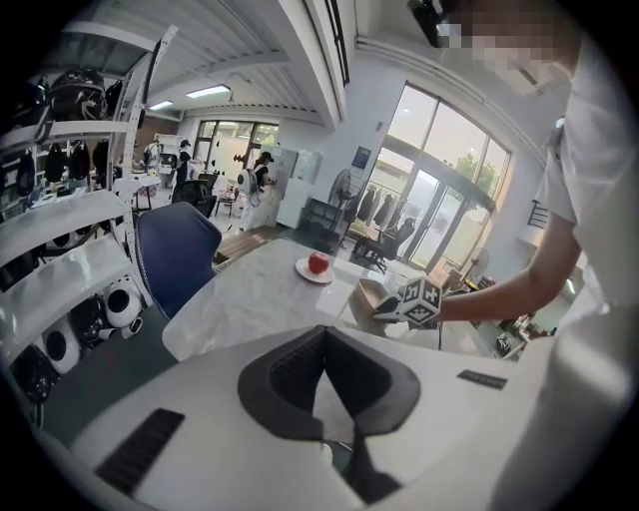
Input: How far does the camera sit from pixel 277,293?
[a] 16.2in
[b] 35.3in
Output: [a]
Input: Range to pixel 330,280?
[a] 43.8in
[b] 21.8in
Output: [b]
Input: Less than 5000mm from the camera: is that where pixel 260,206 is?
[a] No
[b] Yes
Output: [b]
